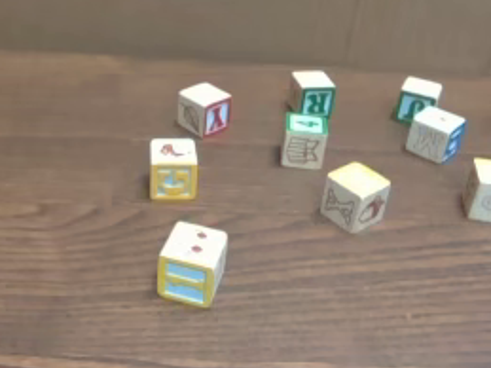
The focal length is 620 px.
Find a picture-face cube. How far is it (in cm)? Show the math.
Location: (194, 249)
Opposite edges: (182, 303), (200, 227)
Apparent span = √((200 - 182)² + (303 - 227)²) = 78 px
Physical span ≈ 4.1 cm
Distance = focal length · physical span / apparent span = 620 · 4.1 / 78 = 32.6 cm
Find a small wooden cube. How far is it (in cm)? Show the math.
Location: (359, 188)
Opposite edges: (327, 181), (384, 215)
Apparent span = √((384 - 327)² + (215 - 181)²) = 66 px
Physical span ≈ 4.4 cm
Distance = focal length · physical span / apparent span = 620 · 4.4 / 66 = 41.3 cm
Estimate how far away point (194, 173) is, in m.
0.40
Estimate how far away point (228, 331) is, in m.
0.32
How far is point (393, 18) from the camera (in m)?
0.60
